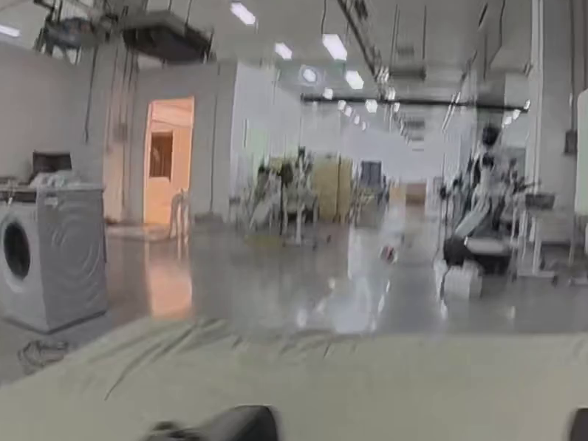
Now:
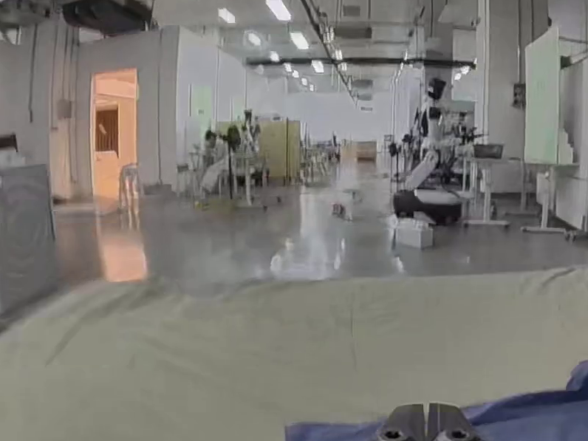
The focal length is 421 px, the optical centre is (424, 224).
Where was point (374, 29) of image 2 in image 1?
[427, 71]
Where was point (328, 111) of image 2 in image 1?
[379, 150]
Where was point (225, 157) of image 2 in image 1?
[277, 193]
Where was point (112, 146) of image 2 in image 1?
[165, 173]
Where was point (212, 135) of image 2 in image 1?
[265, 170]
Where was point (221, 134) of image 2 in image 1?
[274, 170]
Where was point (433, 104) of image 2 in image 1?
[487, 152]
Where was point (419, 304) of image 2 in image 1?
[475, 365]
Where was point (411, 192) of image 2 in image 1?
[461, 240]
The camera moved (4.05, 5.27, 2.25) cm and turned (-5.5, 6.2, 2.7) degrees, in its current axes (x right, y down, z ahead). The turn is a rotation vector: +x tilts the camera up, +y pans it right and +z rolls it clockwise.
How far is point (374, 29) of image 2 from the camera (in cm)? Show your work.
Same point in image 1: (427, 71)
Lens distortion: too large to triangulate
Depth by eye ≈ 765.5 cm
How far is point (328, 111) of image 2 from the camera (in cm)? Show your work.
Same point in image 1: (379, 150)
Lens distortion: small
Without the rotation = (379, 150) rotated by (5.5, -6.2, -2.7) degrees = (326, 109)
Disparity in x = 326 - 328 = -2 px, too small to triangulate
Depth by eye ≈ 738.7 cm
